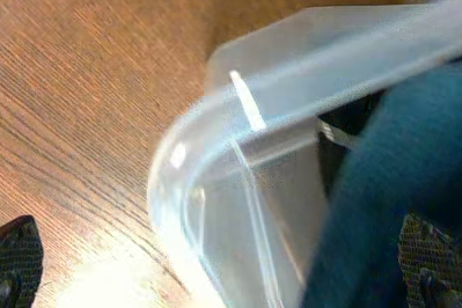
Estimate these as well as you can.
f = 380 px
What is the distance that the fingertips are from the container at (239, 205)?
6.1 inches
